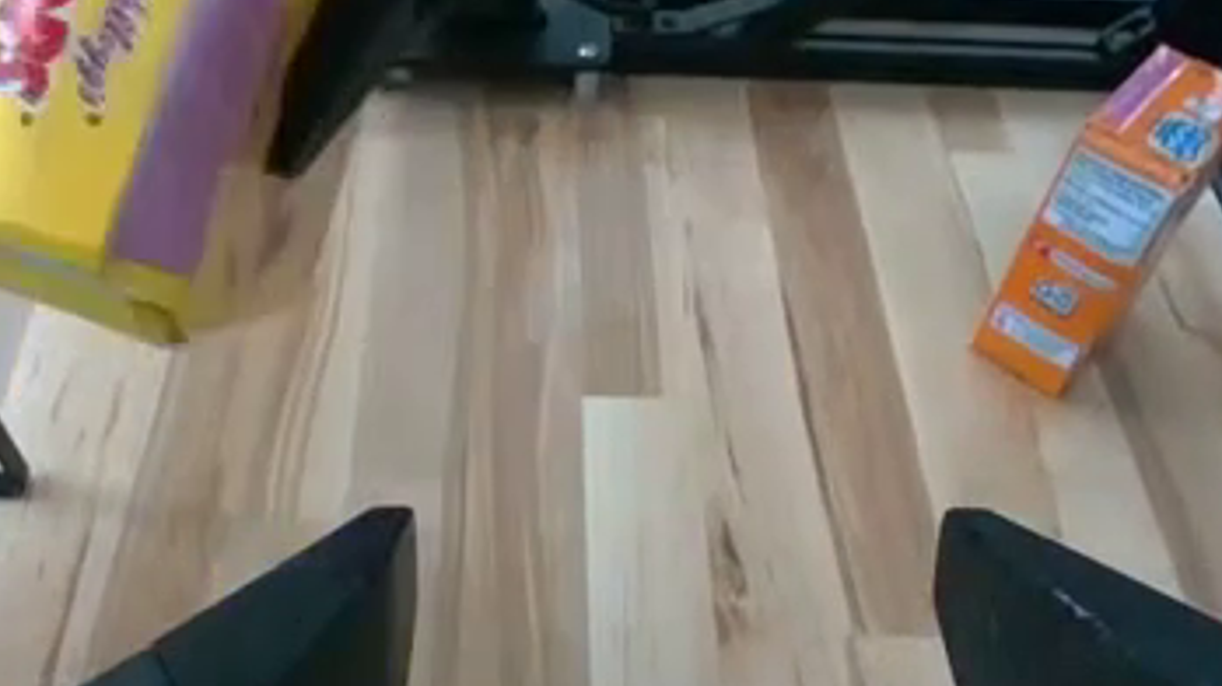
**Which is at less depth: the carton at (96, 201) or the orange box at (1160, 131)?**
the carton

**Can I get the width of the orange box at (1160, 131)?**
approximately 4.2 cm

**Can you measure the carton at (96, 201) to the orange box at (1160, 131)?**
approximately 35.8 cm

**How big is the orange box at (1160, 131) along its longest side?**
approximately 13.4 cm

